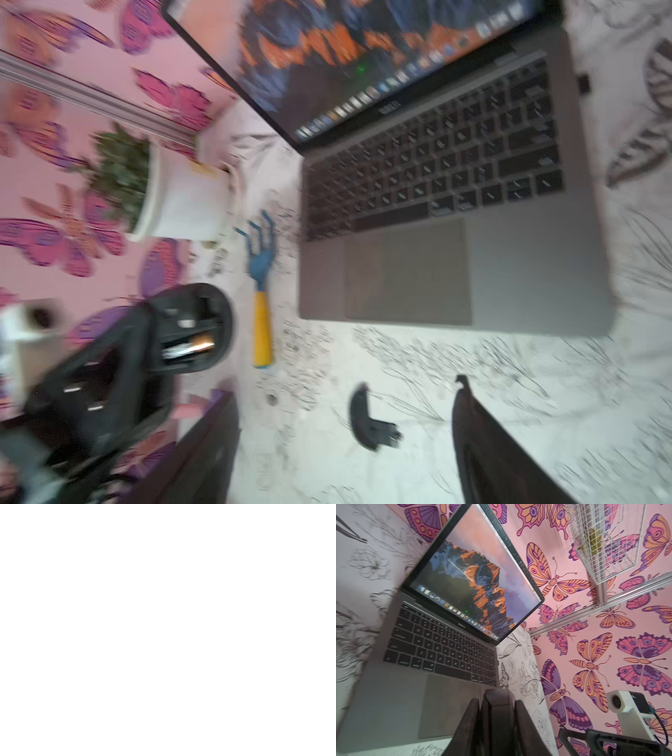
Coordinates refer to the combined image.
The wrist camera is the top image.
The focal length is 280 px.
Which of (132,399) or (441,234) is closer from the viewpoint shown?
(132,399)

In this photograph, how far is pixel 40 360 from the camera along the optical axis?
0.753ft

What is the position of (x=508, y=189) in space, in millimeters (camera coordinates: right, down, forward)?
(136, -46, 217)

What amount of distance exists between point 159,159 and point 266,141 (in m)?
0.164

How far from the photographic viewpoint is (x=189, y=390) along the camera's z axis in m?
0.604

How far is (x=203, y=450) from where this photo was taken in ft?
0.244

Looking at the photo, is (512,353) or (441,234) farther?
(441,234)

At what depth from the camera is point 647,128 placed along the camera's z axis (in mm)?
173

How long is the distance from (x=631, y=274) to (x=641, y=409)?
0.249 feet

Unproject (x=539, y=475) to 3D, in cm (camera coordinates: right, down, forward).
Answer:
(4.5, 4.6, 6.2)

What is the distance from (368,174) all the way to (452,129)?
0.096m

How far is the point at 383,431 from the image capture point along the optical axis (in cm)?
28.3

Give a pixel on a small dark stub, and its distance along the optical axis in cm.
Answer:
(583, 83), 19.4 cm

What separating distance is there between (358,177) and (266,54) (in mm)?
150

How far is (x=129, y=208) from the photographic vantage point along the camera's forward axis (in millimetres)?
441

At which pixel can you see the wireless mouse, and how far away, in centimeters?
(191, 327), 20.7 centimeters

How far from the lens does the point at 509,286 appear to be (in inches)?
8.32

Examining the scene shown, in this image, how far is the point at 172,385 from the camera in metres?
0.237

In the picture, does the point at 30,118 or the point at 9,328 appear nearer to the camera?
the point at 9,328
